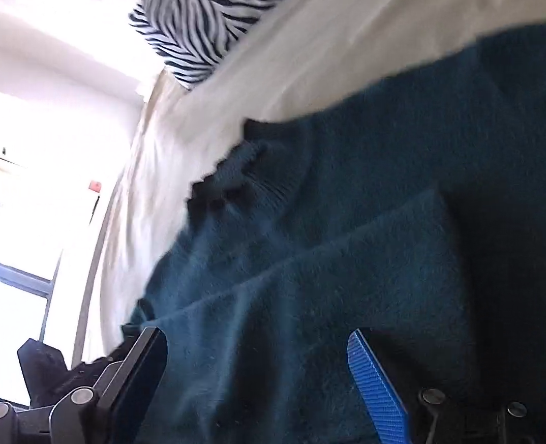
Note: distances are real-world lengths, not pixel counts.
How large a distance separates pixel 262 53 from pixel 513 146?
38.1 centimetres

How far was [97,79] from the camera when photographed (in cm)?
189.6

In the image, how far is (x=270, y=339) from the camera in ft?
0.589

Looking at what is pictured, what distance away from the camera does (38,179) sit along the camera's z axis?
86.20 inches

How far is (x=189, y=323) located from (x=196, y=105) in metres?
0.444

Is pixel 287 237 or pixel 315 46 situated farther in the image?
pixel 315 46

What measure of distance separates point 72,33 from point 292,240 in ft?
7.573

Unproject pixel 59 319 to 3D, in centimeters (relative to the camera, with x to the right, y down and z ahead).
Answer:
(-169.7, 74.1, 198.2)

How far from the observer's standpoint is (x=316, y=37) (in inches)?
11.68

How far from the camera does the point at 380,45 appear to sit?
0.688 ft

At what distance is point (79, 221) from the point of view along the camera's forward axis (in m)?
2.464

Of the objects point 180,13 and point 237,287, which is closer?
point 237,287

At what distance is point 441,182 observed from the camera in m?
0.134

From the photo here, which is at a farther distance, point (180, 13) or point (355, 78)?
point (180, 13)

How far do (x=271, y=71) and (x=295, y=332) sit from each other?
0.303m

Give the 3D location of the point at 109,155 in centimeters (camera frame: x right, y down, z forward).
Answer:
(-122.6, -52.3, 210.7)

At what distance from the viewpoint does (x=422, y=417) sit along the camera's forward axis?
6.2 cm

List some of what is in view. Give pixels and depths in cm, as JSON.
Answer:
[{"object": "sweater", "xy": [315, 279], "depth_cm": 16.4}]
